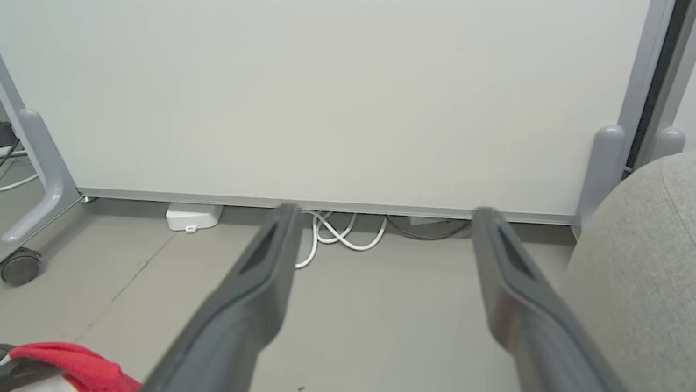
**At what distance from the camera does the spot at 280,132 appear? I need it in inches.**
27.6

**What distance separates the pale panel at 314,33 from the camera? I need it in inches.**
23.5

**From where this photo was taken, how far away is the spot at 60,357? I need it in inches.**
9.1

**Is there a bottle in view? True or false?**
False

